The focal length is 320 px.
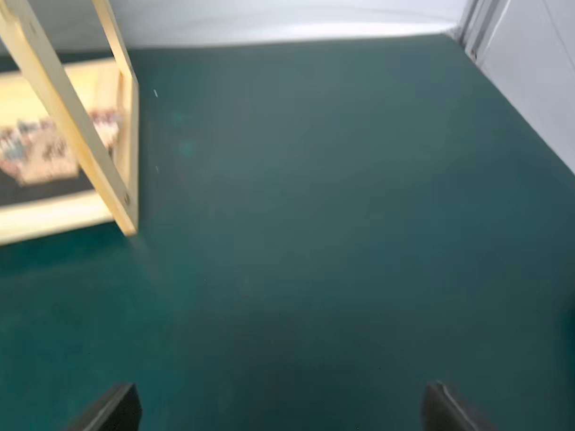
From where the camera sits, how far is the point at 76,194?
199mm

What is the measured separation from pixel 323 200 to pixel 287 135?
0.078 metres

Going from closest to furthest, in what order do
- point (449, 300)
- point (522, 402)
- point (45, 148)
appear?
point (522, 402) → point (449, 300) → point (45, 148)

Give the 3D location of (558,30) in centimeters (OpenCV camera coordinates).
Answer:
(26.4, -16.9, 32.6)

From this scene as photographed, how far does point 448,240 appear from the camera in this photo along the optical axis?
0.729ft

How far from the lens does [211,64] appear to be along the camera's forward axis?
359mm

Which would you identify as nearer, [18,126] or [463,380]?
[463,380]

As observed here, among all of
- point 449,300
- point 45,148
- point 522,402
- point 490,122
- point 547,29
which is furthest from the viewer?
point 547,29

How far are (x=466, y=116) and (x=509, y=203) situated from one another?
10.8 cm

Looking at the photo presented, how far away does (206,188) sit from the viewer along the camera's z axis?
23.9 cm

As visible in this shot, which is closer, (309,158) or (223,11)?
(309,158)

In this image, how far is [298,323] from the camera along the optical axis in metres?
0.179

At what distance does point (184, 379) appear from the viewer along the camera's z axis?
0.517ft

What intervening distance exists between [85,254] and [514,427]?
0.827 ft

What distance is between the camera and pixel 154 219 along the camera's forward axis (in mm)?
218

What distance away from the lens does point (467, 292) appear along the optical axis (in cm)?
19.7

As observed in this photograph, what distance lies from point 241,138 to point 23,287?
7.26 inches

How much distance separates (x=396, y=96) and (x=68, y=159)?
0.990ft

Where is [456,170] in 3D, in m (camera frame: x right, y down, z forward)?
(0.137, -0.034, 0.267)

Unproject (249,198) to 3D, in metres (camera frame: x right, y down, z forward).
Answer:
(-0.028, -0.012, 0.235)

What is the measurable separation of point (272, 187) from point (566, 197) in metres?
0.226

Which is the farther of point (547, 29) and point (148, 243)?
point (547, 29)

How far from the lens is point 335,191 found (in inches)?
9.65
